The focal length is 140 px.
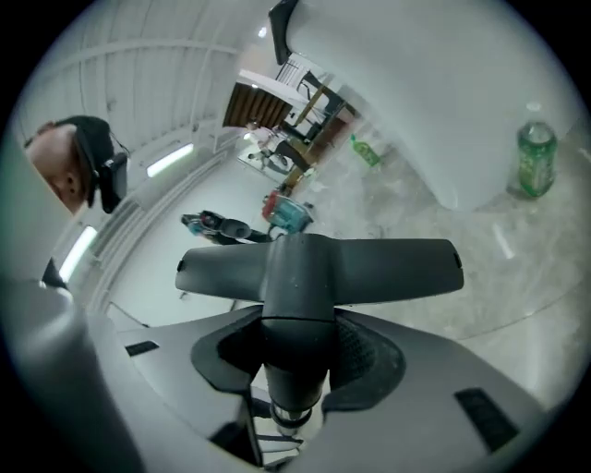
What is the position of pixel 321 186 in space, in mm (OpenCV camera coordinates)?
(254, -613, 1553)

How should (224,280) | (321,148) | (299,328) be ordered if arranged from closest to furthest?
(299,328)
(224,280)
(321,148)

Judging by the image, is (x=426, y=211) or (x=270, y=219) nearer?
(x=426, y=211)

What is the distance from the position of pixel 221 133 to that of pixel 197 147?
0.837 meters

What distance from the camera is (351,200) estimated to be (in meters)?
0.837

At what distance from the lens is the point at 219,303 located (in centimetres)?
279.7

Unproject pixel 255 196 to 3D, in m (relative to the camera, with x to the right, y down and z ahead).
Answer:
(-1.435, -1.372, 4.273)

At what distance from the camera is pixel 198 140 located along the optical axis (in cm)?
257.2

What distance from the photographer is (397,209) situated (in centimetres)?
48.5

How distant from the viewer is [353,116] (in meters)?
2.066

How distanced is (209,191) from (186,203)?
74.0 cm

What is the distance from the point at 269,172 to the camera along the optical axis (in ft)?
16.127

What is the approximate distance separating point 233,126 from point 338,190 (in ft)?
13.807

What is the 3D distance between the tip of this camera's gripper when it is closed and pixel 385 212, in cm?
59.3

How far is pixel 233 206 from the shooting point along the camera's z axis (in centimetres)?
369.4

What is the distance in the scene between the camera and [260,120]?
10.855 feet

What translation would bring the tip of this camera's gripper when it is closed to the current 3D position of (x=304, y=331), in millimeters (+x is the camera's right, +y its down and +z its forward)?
(10, 5, -28)

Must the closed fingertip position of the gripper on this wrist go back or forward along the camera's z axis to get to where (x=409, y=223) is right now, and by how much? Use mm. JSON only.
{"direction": "forward", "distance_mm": 306}

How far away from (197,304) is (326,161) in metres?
3.827

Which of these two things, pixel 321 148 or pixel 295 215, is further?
pixel 321 148

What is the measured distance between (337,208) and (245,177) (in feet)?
14.498

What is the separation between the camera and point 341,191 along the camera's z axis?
3.352 ft

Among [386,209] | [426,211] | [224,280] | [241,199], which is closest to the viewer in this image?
[224,280]

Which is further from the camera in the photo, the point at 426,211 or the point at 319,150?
the point at 319,150

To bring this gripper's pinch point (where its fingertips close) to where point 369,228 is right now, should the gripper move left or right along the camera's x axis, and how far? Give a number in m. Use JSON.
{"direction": "right", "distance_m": 0.316}

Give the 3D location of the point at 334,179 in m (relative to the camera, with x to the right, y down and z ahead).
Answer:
(0.341, -0.580, 1.285)

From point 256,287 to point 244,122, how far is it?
496.3cm
